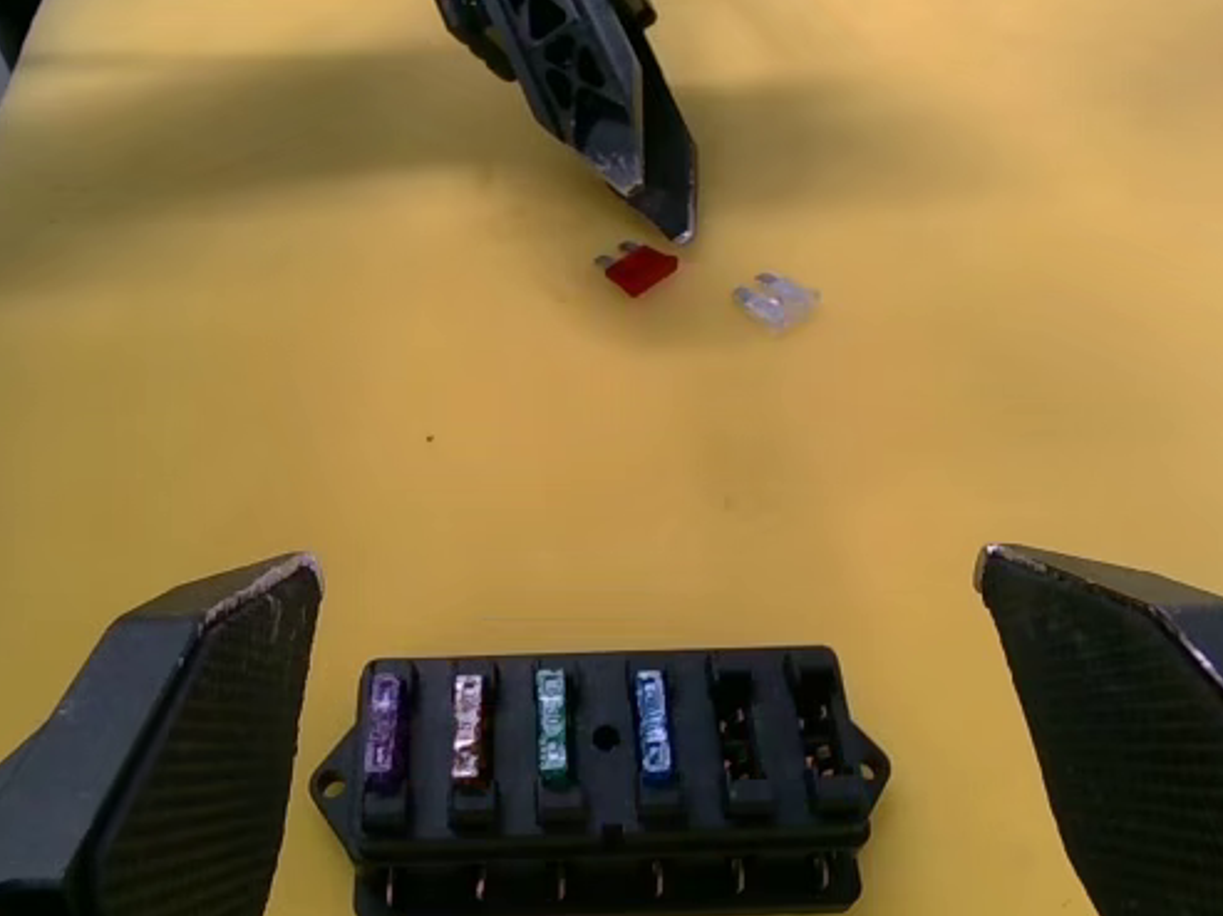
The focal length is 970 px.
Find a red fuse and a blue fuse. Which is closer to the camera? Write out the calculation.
Red fuse: pixel (641, 266), depth ≈ 27.9 cm
Blue fuse: pixel (656, 755), depth ≈ 17.8 cm
Comparison: 17.8 < 27.9
Closer: blue fuse
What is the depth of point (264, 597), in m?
0.09
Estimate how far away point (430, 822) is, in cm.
17.7
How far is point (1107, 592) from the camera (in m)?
0.08
